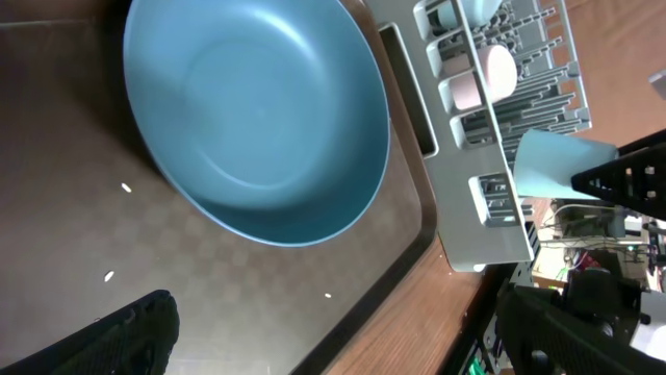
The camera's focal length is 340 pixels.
Prompt: Is the camera closer to the large round blue plate near 260,115 than to the light blue cup near 558,161? Return a boolean.
Response: true

Prompt: Which sits further from the lens, the pinkish-white cup near 501,73 or the spot at pixel 202,241?
Response: the pinkish-white cup near 501,73

Prompt: Where along the depth axis is the spot at pixel 463,300, counting from the camera?
Response: roughly 45.4cm

Prompt: what depth is the spot at pixel 41,171 at
Response: roughly 17.1cm

Prompt: Out of the spot at pixel 400,147 and the spot at pixel 35,58, which is closer in?
Response: the spot at pixel 35,58

Prompt: What is the distance between the camera and the spot at pixel 418,58?
Response: roughly 35.0cm

Prompt: Is the spot at pixel 504,216 less than 18cm out from the lens? Return a boolean.
Response: false

